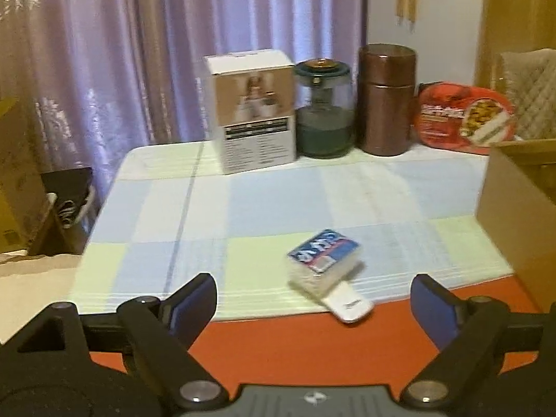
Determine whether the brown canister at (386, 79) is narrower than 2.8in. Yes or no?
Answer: no
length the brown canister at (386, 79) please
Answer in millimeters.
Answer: roughly 205mm
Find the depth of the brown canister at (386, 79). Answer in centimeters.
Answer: roughly 65.1cm
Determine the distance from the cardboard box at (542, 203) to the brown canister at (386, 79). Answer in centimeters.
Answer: roughly 36.1cm
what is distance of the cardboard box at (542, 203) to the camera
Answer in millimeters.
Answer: roughly 385mm
